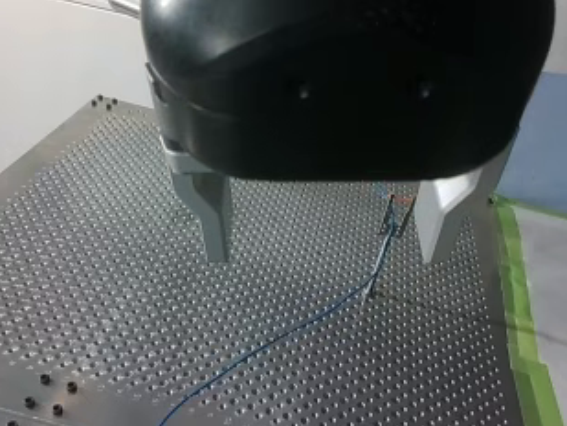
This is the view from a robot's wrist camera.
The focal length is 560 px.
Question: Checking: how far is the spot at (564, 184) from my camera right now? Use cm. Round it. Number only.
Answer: 123

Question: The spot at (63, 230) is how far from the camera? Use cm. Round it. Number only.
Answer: 79

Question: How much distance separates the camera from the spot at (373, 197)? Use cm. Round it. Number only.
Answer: 103

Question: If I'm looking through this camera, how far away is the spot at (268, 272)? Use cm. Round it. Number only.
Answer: 80

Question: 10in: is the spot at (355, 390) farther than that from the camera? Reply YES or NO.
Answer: YES.

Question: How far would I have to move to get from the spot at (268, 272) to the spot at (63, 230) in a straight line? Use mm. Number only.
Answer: 298

